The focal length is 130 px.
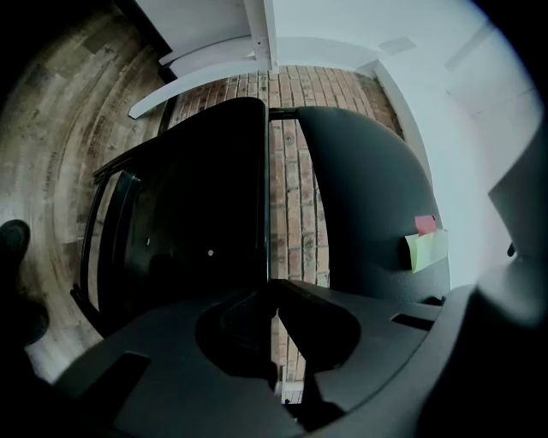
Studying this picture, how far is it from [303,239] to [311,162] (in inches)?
12.44

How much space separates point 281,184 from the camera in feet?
1.650

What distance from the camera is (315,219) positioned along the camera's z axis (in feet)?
1.640

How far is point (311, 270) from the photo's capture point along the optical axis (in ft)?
1.635

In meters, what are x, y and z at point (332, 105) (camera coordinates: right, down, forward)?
(0.293, -0.554, 0.494)

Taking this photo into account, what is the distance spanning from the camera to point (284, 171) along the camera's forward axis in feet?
1.652

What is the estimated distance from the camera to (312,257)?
19.62 inches

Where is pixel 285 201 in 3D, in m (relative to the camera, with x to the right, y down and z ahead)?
(0.046, -0.059, 0.502)

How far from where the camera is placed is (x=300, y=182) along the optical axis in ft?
1.646

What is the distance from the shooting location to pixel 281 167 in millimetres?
504

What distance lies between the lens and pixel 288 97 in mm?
505

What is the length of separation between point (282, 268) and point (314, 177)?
1.286ft

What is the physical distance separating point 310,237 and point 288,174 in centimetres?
26.4

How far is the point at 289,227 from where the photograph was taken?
0.501 metres

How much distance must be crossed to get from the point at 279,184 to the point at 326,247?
31.9 centimetres

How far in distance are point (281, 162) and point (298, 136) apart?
0.148 metres

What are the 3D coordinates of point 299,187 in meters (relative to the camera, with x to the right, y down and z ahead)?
(0.101, -0.114, 0.500)
